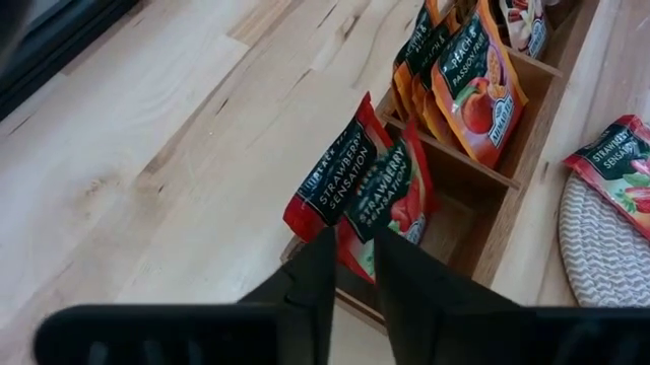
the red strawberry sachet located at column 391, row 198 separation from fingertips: 3.3 centimeters
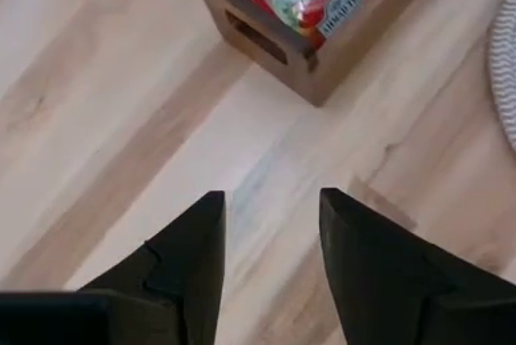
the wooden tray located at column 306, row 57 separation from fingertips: 10.5 centimeters
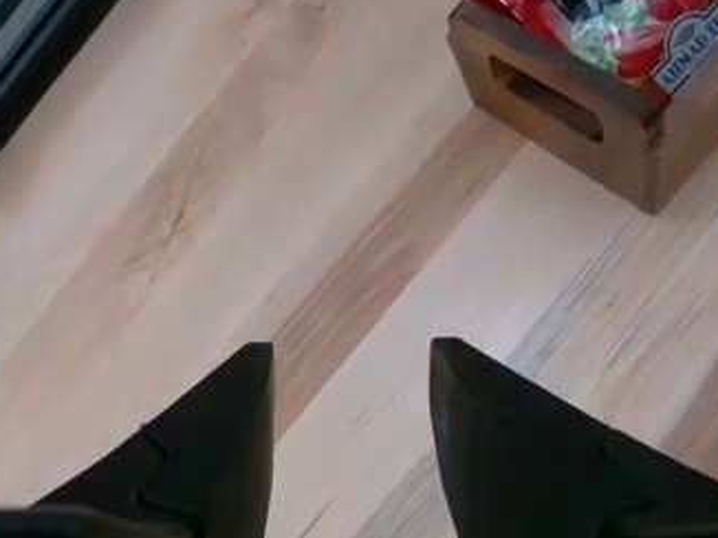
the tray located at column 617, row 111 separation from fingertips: 12.3 centimeters
